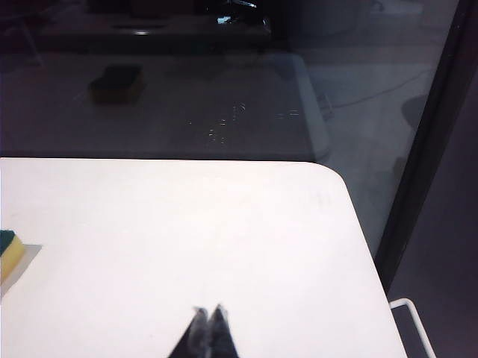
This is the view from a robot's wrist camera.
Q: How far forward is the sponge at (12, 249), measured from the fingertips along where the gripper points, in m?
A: 0.157
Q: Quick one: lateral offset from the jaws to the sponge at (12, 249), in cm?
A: 19.8 left
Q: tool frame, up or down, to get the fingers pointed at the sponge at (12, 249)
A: down
